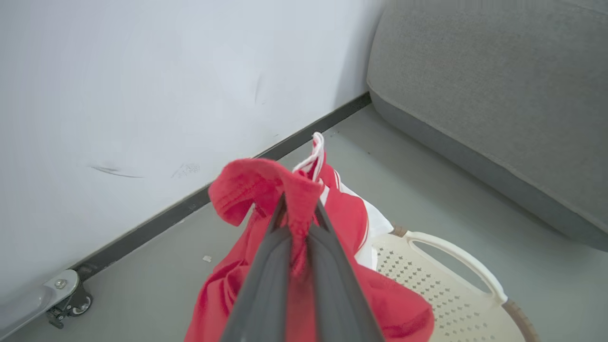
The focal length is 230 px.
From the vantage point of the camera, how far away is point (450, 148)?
45.6 cm

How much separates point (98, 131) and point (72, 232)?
0.185m

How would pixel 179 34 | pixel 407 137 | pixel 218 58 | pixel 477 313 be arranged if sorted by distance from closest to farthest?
pixel 477 313
pixel 179 34
pixel 218 58
pixel 407 137

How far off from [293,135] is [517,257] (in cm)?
48.5

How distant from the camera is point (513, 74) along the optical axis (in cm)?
29.8

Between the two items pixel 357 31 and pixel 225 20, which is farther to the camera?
pixel 357 31

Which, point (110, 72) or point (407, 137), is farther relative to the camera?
point (407, 137)

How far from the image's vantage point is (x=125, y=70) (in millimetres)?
264

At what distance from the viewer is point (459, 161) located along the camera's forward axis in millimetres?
463

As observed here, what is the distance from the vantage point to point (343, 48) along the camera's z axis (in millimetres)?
464

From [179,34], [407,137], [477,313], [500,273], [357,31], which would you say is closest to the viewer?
[477,313]

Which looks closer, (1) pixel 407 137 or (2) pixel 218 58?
(2) pixel 218 58

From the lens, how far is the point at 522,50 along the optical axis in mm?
280

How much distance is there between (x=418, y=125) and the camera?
1.559 feet

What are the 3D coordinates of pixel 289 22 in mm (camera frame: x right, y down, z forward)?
(-22, -225, 356)

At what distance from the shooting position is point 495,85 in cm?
32.1

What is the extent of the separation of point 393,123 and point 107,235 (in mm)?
621

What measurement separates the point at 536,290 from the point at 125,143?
670mm

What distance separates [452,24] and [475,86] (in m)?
0.099

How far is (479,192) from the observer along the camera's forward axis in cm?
47.2

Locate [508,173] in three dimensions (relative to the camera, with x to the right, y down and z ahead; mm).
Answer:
(343, 12, 377)

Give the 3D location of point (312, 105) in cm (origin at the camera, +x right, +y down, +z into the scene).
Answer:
(2.0, -13.5, 52.1)

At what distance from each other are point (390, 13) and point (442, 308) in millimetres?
466
